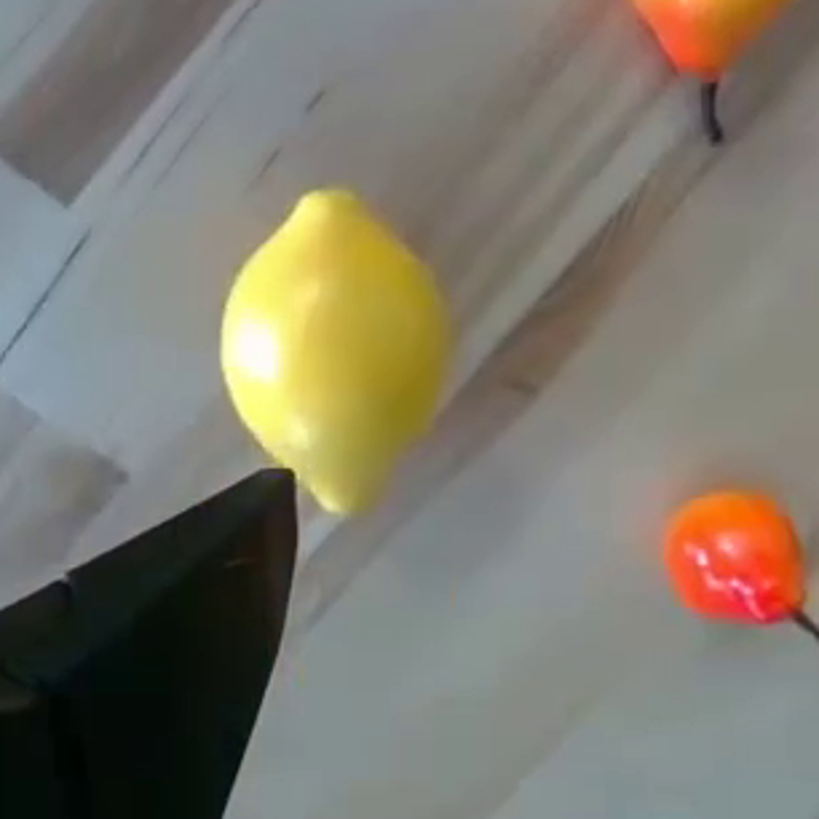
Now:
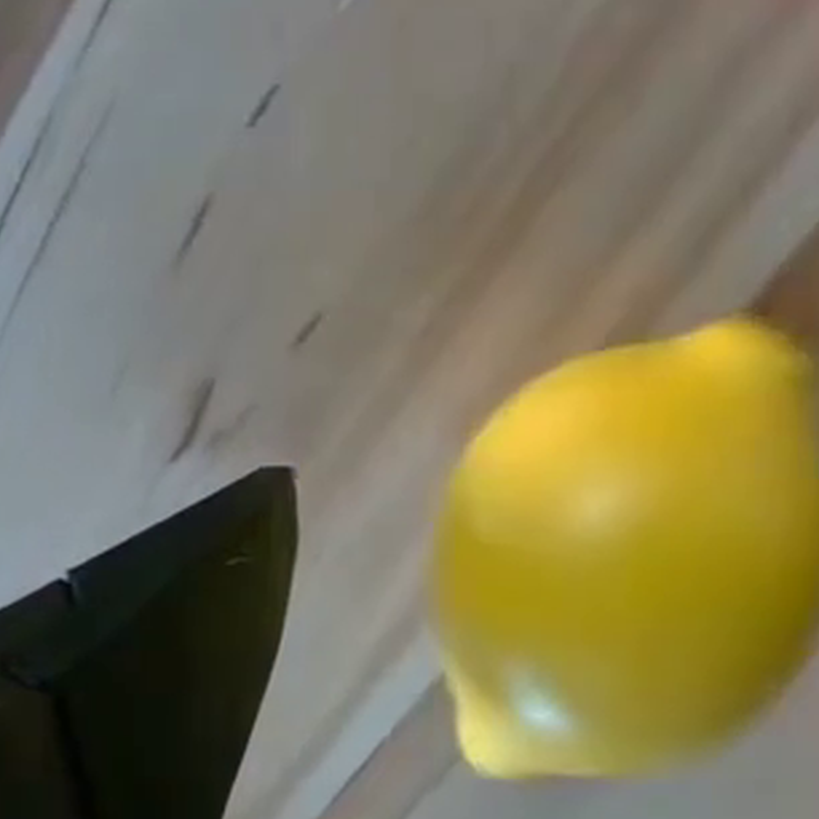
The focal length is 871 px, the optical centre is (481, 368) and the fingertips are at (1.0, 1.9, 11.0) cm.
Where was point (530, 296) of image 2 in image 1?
[461, 225]
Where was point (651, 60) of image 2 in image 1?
[539, 97]
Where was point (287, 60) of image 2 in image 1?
[335, 71]
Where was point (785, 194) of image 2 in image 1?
[607, 181]
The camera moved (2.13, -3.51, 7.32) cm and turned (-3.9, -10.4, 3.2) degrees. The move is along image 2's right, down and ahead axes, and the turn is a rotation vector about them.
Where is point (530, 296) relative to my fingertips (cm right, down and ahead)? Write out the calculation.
In image 1: (461, 225)
Lens distortion: small
Corrected for the turn = (461, 225) rotated by (3.9, 10.4, -3.2) degrees = (611, 158)
Parallax in y = 158 - 296 = -138 px
Pixels from centre = 158 - 368 = -210 px
Depth = (focal length · move down - pixels from centre · move ahead) / parallax = (871 · (-3.51) - (-210) · 7.32) / (-138) = (-3057.21 - (-1537.2)) / (-138) = -1520.01 / (-138) = 11.0 cm
Right of the camera = (x - centre x) · depth / focal length = (530 - 481) · 11.0 / 871 = 0.6 cm
Down from the camera = (y - centre y) · depth / focal length = (296 - 368) · 11.0 / 871 = -0.9 cm
From the fingertips = (right, down, depth) - fingertips = (0.6, -0.9, 11.0) - (1.0, 1.9, 11.0) = (-0.4, -2.8, 0.0) cm
Is that point where the fingertips would close? no
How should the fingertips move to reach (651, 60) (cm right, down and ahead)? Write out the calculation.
In image 1: (539, 97)
Lens distortion: small
Corrected for the turn = (539, 97) rotated by (3.9, 10.4, -3.2) degrees = (687, 14)
Parallax in y = 14 - 60 = -46 px
Pixels from centre = 14 - 368 = -354 px
Depth = (focal length · move down - pixels from centre · move ahead) / parallax = (871 · (-3.51) - (-354) · 7.32) / (-46) = (-3057.21 - (-2591.28)) / (-46) = -465.93 / (-46) = 10.1 cm
Right of the camera = (x - centre x) · depth / focal length = (651 - 481) · 10.1 / 871 = 2.0 cm
Down from the camera = (y - centre y) · depth / focal length = (60 - 368) · 10.1 / 871 = -3.6 cm
From the fingertips = (right, down, depth) - fingertips = (2.0, -3.6, 10.1) - (1.0, 1.9, 11.0) = (1.0, -5.5, -0.9) cm
Is that point where the fingertips would close? no
